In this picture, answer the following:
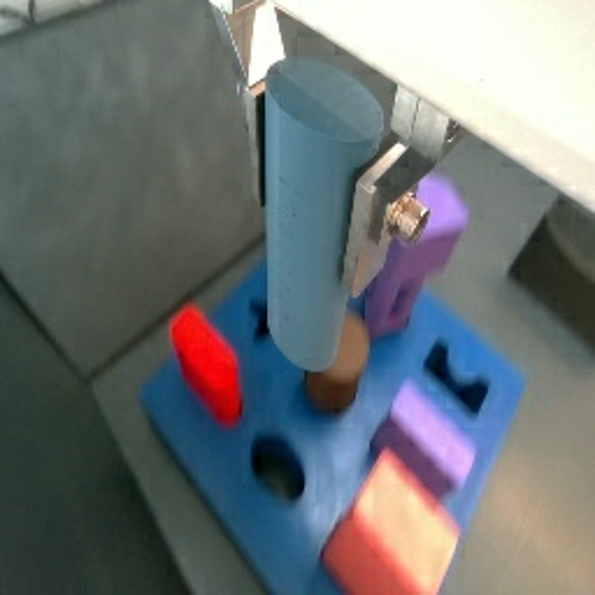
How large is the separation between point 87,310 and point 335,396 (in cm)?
23.1

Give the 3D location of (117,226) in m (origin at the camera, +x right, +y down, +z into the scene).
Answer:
(-0.160, -0.051, 0.335)

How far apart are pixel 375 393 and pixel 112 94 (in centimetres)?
30.2

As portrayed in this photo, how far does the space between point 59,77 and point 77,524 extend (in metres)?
0.264

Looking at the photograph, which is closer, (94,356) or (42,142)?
(42,142)

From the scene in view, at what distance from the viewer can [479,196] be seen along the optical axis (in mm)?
483

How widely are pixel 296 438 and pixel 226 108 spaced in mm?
264

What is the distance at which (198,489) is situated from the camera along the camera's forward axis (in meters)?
0.271

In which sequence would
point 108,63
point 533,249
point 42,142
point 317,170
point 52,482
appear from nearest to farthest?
point 317,170, point 52,482, point 42,142, point 108,63, point 533,249

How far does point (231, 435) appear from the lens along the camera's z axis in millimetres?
270

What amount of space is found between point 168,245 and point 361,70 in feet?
1.007

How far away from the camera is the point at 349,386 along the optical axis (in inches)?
9.99

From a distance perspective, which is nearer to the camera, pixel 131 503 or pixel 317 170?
pixel 317 170

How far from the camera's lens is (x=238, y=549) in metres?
0.261

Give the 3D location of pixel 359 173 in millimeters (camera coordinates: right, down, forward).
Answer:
(23, -32, 122)

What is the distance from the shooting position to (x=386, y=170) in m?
0.111

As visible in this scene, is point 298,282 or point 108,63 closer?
point 298,282

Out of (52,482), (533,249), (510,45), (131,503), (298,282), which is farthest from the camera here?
(533,249)

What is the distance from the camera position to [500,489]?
0.314 meters

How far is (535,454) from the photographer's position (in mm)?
330

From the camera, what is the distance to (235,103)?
0.388m

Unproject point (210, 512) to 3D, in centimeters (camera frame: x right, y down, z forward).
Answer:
(-6.4, 12.8, 29.0)

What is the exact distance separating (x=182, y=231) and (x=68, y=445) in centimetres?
18.2
